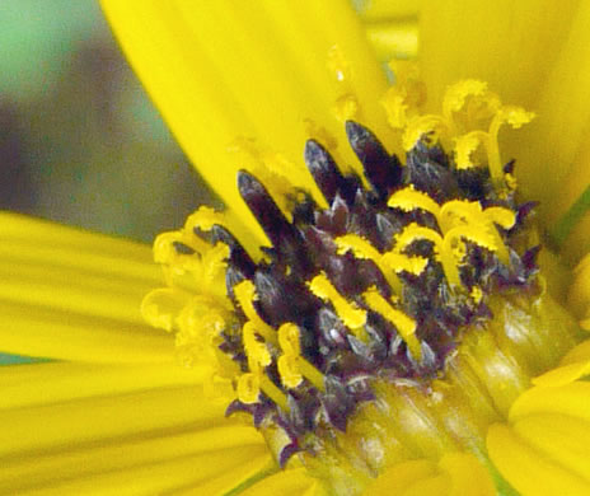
Please estimate the real-world length of the flower disk seen at 346,285, taking its longest visible dimension. -> 11 mm.
